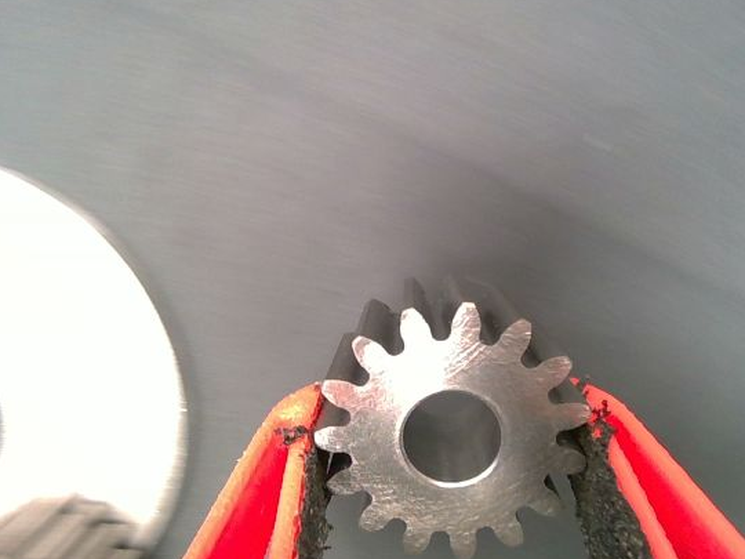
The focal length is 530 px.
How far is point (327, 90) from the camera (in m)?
0.14
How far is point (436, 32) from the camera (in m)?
0.13
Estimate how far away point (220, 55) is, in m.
0.13
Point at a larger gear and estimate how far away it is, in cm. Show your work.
Location: (438, 501)
Edges: (400, 518), (512, 320)
Apparent size = sqrt((512 - 400)^2 + (518 - 320)^2) = 227 px
Actual size: about 3.4 cm
Distance = focal length * actual size / apparent size = 530 * 3.4 / 227 = 7.9 cm
